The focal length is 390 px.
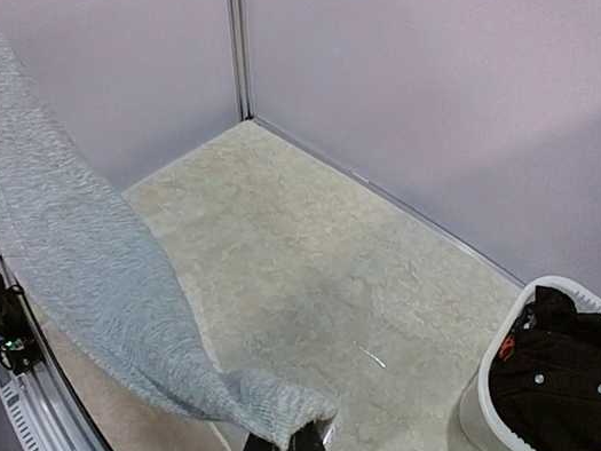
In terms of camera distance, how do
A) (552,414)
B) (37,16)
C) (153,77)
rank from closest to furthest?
(552,414), (37,16), (153,77)

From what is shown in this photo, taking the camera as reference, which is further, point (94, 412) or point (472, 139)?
point (472, 139)

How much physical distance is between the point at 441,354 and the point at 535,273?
0.261 meters

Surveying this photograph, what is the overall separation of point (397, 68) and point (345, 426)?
60.1 cm

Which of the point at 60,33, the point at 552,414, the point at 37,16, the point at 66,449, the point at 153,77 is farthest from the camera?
the point at 153,77

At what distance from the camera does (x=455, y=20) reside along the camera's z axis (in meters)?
0.520

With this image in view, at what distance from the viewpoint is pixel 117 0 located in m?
0.614

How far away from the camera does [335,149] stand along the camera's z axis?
35.23 inches

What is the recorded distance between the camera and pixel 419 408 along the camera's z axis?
1.755 ft

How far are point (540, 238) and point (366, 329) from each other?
0.356 metres

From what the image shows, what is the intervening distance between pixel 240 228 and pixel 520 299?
524 mm

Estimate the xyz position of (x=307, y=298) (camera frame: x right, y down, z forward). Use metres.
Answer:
(0.012, 0.125, 0.666)

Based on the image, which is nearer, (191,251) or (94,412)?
(94,412)

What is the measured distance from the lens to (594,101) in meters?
0.428

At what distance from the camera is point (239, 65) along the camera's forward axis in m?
0.945

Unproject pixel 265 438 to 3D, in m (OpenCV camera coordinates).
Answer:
(-0.007, 0.043, 0.070)

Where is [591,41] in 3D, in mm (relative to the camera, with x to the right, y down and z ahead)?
(396, -243, 386)

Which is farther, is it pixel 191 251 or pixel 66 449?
pixel 191 251

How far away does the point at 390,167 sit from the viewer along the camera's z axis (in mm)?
804

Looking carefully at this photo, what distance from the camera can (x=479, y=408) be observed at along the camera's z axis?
15.95 inches

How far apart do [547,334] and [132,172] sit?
905mm

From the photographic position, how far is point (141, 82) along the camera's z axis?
766 mm

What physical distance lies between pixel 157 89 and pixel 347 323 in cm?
64.4
